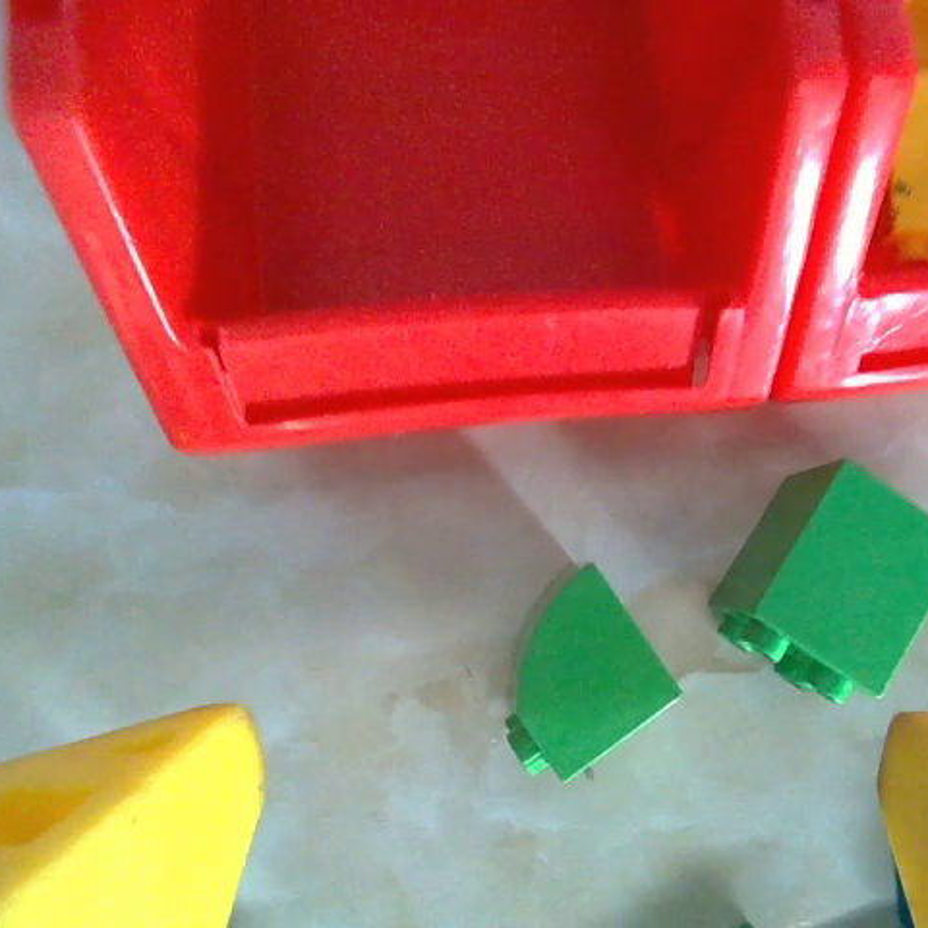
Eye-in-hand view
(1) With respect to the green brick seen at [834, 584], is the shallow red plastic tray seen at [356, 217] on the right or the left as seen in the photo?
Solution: left
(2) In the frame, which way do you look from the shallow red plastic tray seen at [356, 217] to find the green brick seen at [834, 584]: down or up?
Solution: down
